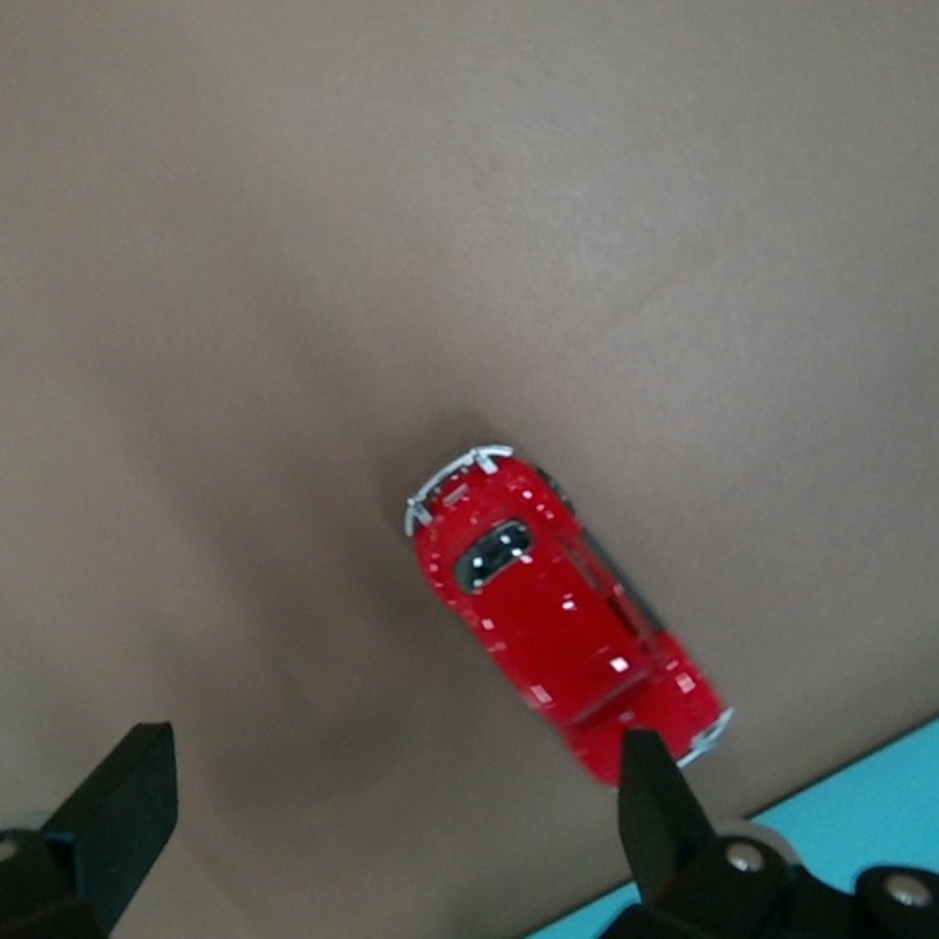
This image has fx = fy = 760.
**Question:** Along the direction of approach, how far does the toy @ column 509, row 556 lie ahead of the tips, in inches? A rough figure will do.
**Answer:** 2 in

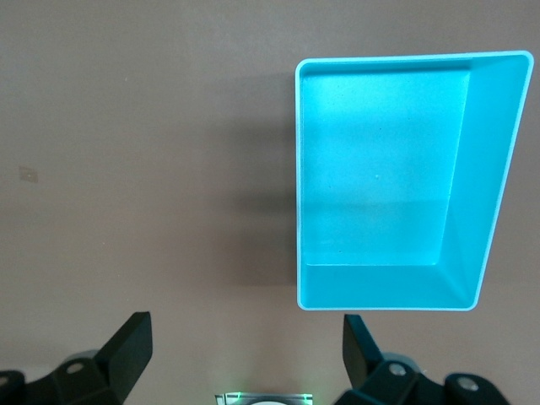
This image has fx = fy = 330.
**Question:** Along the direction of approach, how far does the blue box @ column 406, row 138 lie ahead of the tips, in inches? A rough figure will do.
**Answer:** 12 in

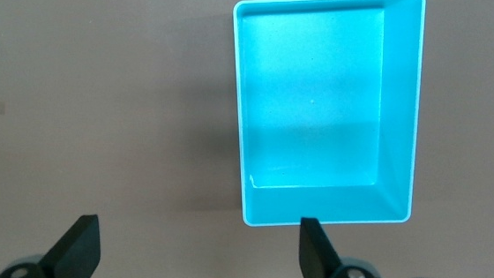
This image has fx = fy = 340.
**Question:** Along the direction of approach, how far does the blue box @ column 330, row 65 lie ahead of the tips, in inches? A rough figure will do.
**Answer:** 16 in

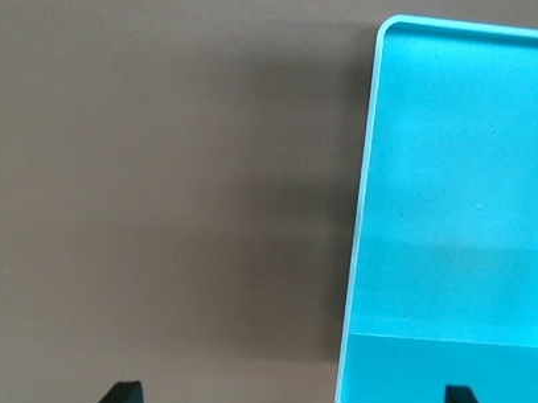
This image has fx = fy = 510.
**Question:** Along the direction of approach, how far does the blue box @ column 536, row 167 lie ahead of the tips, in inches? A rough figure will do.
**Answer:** 12 in

